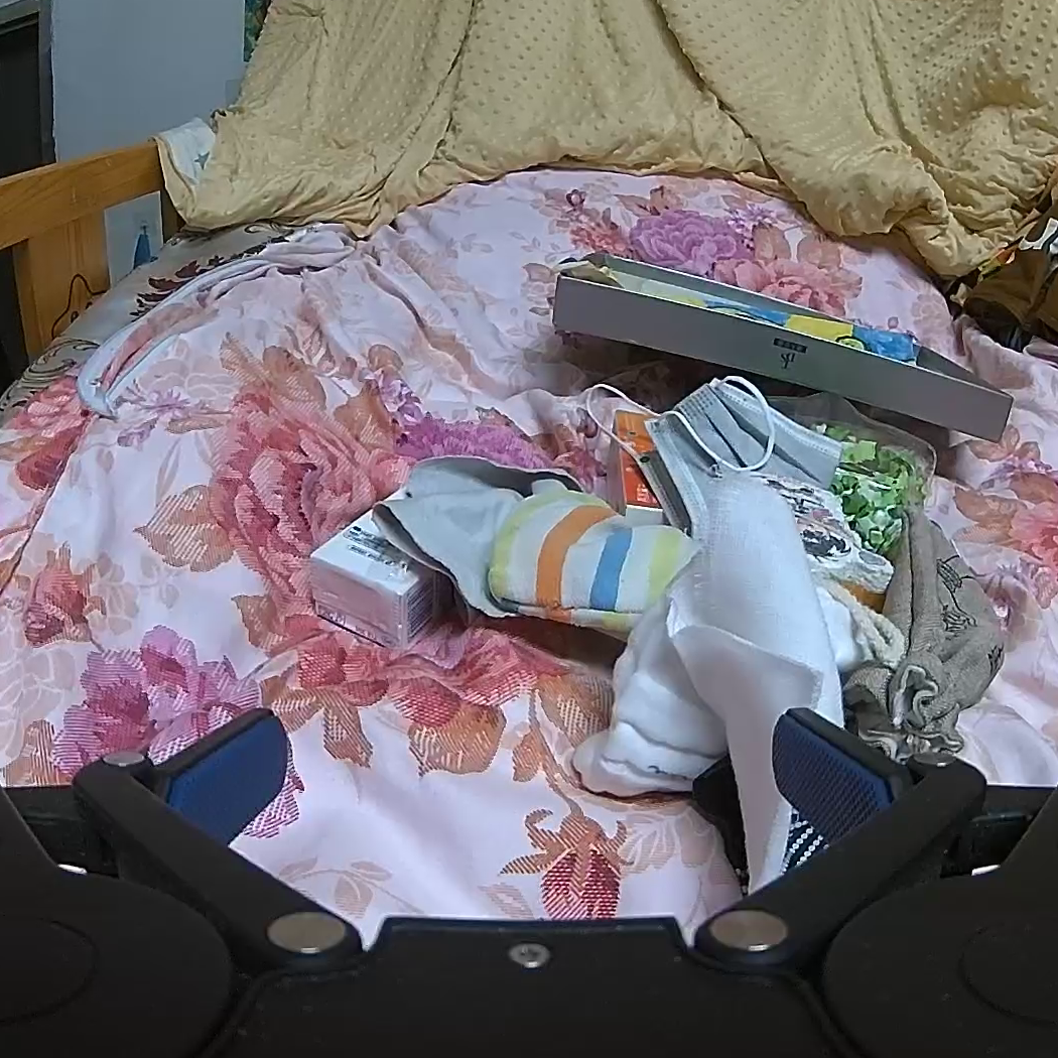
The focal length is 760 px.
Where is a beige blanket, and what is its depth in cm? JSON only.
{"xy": [853, 28], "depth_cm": 82.7}
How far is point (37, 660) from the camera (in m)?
0.235
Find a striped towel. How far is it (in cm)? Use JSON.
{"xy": [568, 560], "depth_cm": 30.2}
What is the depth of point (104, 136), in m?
1.182
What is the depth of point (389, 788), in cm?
24.4
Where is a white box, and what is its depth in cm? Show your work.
Position in the image: (367, 583)
Endpoints: (323, 544), (422, 631)
Size in the image = √((422 - 323)² + (631 - 544)²) = 132 px
Real size ≈ 6.1 cm
Distance from the camera = focal length · real size / size in the image = 760 · 6.1 / 132 = 35.1 cm
